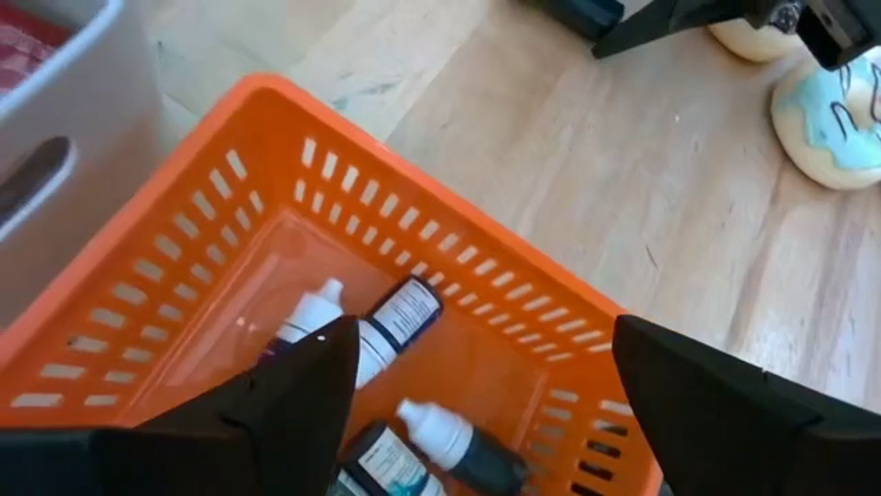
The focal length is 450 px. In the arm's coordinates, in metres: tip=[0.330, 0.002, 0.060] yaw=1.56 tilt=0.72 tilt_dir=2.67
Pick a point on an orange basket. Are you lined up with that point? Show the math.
Orange basket: at (454, 277)
Spot straight below the gripper: (409, 348)
Error right in the image ≈ 0.008 m
Error up in the image ≈ 0.022 m
Image right, in the arm's axes = (cos(yaw), sin(yaw)) = (cos(1.56), sin(1.56)) = (0.011, 1.000)
Image up, in the arm's axes = (-sin(yaw), cos(yaw)) = (-1.000, 0.011)
Move = error right · image right + error up · image up = 0.008 · (0.011, 1.000) + 0.022 · (-1.000, 0.011) = (-0.022, 0.008) m
New position = tip + move = (0.330, 0.002) + (-0.022, 0.008) = (0.308, 0.010) m
Distance to move = √((-0.022)² + 0.008²) = 0.023 m
Lined up (within 0.02 m)? 0.023 ≥ 0.02, so no
